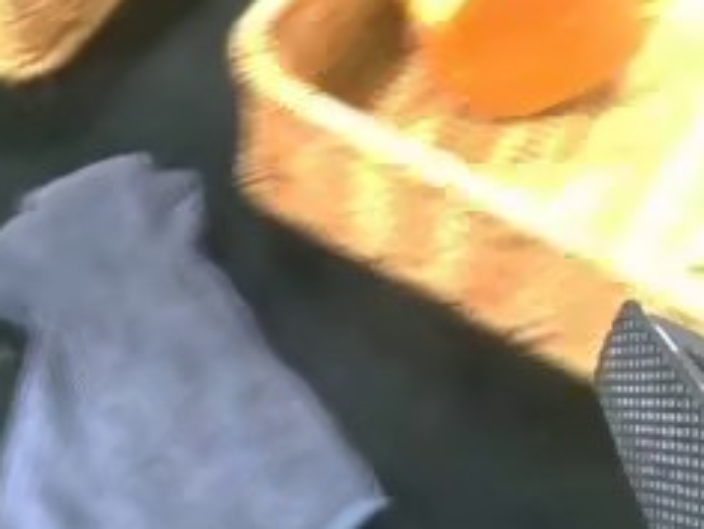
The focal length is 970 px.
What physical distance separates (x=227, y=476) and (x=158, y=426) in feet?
0.088

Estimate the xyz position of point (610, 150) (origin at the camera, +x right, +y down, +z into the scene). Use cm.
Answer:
(9.4, -4.1, 39.0)

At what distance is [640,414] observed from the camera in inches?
4.86

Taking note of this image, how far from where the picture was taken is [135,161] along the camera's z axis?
0.341 m

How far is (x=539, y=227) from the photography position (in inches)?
11.61

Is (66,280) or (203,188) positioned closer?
(66,280)

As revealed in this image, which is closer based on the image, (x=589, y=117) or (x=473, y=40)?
(x=473, y=40)

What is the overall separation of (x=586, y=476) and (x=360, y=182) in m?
0.122

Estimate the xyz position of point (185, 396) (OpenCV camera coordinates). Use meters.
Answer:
(-0.053, 0.042, 0.303)

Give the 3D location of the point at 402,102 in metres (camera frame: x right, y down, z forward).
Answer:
(0.018, -0.063, 0.399)

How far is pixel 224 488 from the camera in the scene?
11.60 inches

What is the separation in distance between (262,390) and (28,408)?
3.06 inches

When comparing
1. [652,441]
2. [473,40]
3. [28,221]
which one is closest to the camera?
[652,441]

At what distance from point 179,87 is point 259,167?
0.216ft

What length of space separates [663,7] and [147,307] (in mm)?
249

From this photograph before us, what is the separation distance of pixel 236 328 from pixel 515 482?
10.6 centimetres

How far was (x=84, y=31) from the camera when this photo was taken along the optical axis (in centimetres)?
41.3

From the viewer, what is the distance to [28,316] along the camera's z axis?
333 mm

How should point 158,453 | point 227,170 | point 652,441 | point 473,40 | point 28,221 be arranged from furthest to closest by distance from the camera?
point 227,170 → point 473,40 → point 28,221 → point 158,453 → point 652,441

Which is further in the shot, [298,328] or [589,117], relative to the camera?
[589,117]

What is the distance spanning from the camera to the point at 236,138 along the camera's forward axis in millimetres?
395

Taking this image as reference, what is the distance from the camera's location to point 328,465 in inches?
11.95

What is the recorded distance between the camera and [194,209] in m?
0.351
